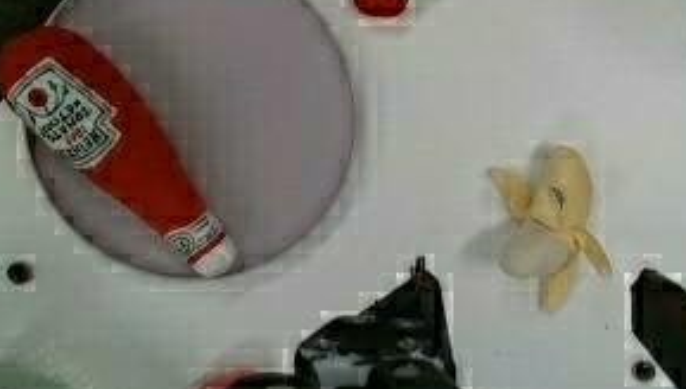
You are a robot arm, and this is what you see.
Question: Is the spot at pixel (426, 338) nearer the camera than the spot at pixel (637, 84), or is it the reverse?
Answer: The spot at pixel (426, 338).

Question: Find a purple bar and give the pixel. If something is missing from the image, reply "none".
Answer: none

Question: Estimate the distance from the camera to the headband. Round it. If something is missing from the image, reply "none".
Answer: none

Question: What is the distance between the camera and the banana? Round it. If something is missing from the image, reply "none".
Answer: About 22 inches.

